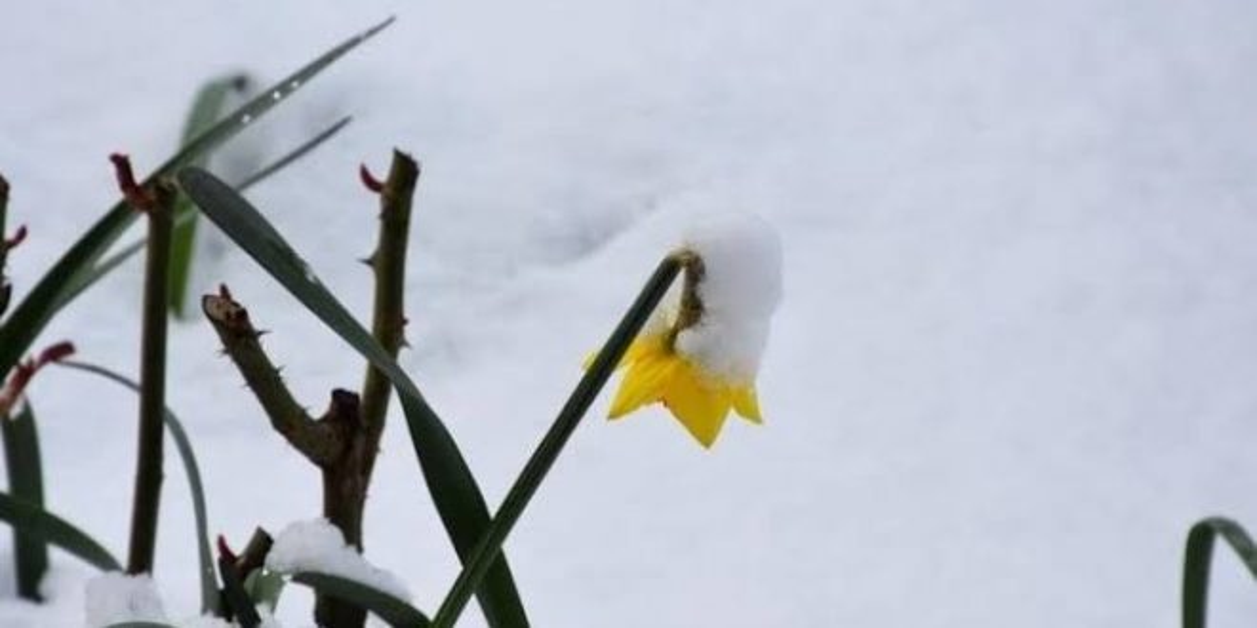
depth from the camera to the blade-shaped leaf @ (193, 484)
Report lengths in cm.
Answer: 85.2 cm
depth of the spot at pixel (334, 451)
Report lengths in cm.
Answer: 73.4 cm
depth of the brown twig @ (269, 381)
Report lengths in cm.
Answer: 70.0 cm
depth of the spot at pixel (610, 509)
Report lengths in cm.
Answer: 115.0 cm
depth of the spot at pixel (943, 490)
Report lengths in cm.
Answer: 116.3 cm
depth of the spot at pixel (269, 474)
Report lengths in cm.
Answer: 116.5 cm
